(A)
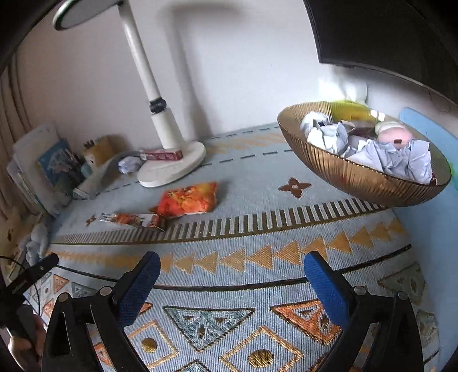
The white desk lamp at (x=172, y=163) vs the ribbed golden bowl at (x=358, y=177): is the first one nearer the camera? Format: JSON {"answer": false}
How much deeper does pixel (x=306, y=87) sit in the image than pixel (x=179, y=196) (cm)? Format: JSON {"answer_cm": 9.5}
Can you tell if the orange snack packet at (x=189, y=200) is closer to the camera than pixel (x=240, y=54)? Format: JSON {"answer": true}
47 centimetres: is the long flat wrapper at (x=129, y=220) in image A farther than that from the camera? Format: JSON {"answer": false}
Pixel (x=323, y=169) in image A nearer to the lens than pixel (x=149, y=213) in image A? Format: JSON {"answer": true}
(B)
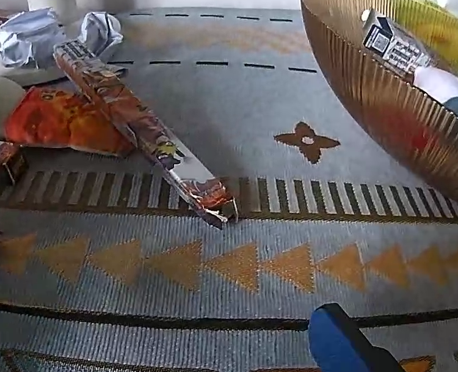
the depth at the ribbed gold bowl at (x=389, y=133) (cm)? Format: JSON {"answer_cm": 18.0}
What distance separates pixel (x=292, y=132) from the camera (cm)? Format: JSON {"answer_cm": 24.7}
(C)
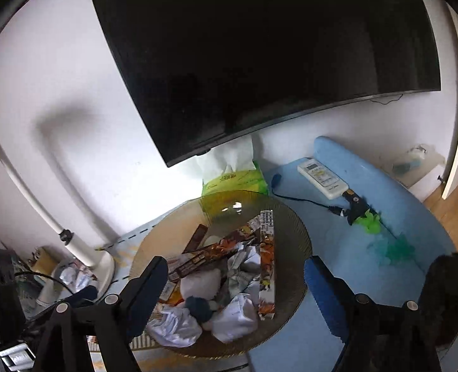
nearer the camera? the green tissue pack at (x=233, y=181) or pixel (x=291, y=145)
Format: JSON {"answer": "green tissue pack at (x=233, y=181)"}
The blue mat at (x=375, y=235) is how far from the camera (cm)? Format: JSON {"answer_cm": 24.7}
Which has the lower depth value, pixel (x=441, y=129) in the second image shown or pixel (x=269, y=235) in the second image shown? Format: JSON {"answer": "pixel (x=441, y=129) in the second image shown"}
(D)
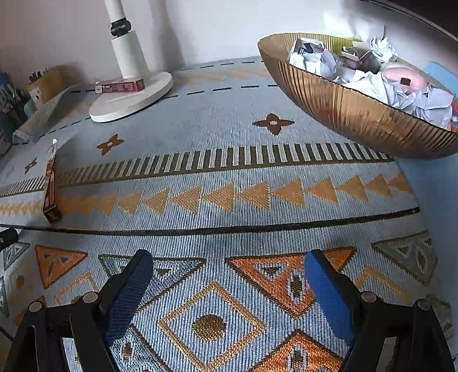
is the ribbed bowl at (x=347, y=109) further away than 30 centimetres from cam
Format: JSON {"answer": false}
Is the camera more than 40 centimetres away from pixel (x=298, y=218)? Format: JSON {"answer": false}
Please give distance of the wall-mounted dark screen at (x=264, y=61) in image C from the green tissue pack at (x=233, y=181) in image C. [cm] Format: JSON {"answer_cm": 22.6}
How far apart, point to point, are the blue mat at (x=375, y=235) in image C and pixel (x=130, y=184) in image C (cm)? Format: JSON {"answer_cm": 50.0}
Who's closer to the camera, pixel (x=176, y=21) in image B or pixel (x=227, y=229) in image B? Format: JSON {"answer": "pixel (x=227, y=229) in image B"}
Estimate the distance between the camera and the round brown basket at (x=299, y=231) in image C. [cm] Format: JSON {"answer_cm": 24.3}
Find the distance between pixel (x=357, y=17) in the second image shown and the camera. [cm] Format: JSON {"answer_cm": 30.2}
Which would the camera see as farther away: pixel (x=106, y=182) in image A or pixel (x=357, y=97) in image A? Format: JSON {"answer": "pixel (x=106, y=182) in image A"}
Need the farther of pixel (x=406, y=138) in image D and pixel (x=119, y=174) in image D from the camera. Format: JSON {"answer": "pixel (x=119, y=174) in image D"}
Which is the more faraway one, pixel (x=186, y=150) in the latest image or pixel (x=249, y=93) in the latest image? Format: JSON {"answer": "pixel (x=249, y=93) in the latest image"}
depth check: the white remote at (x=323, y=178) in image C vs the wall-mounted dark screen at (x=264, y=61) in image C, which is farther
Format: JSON {"answer": "white remote"}
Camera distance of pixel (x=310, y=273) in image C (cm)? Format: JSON {"answer_cm": 9.3}
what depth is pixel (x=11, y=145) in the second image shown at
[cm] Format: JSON {"answer_cm": 18.7}
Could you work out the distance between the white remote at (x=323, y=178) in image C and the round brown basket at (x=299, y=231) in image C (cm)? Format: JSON {"answer_cm": 19.1}
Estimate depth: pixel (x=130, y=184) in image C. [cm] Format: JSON {"answer_cm": 40.8}
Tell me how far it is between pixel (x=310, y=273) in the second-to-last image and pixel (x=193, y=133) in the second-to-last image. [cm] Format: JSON {"answer_cm": 25.1}
